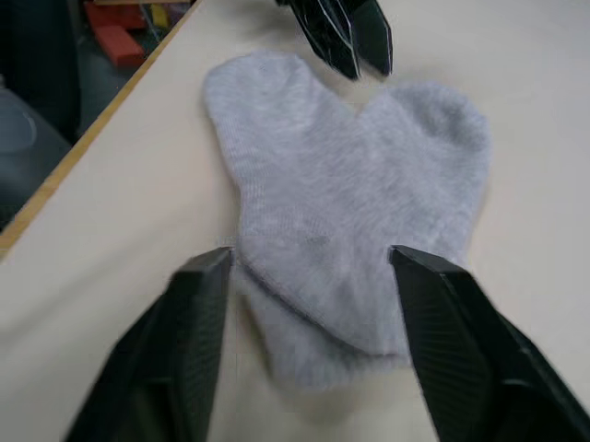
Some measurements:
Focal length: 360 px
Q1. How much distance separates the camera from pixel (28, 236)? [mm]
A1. 128 millimeters

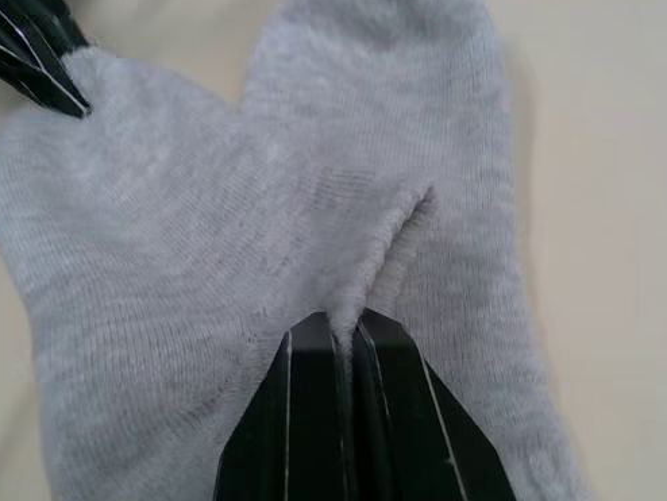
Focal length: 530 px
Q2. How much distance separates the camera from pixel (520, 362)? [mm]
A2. 95 millimeters

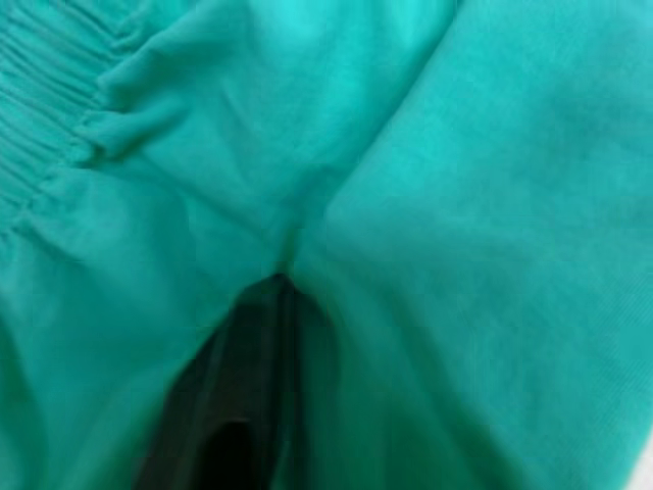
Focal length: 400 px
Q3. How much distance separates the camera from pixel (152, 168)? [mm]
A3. 87 millimeters

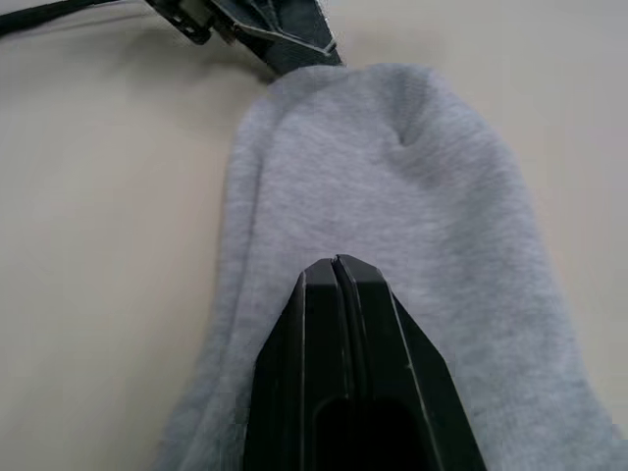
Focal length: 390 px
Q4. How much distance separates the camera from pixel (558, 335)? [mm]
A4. 80 millimeters

